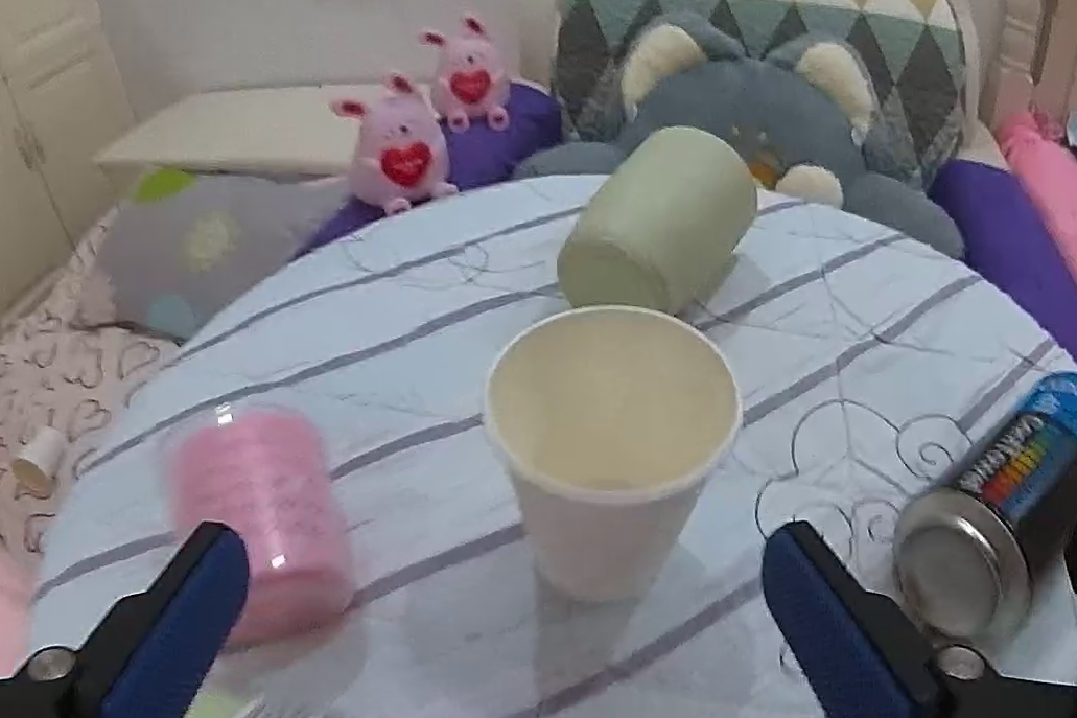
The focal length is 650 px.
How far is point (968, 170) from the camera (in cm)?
71.5
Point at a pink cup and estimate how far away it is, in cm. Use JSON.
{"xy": [251, 470], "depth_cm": 20.6}
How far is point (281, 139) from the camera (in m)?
1.194
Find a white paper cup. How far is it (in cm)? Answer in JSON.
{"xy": [610, 409], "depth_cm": 21.2}
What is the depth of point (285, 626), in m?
0.202
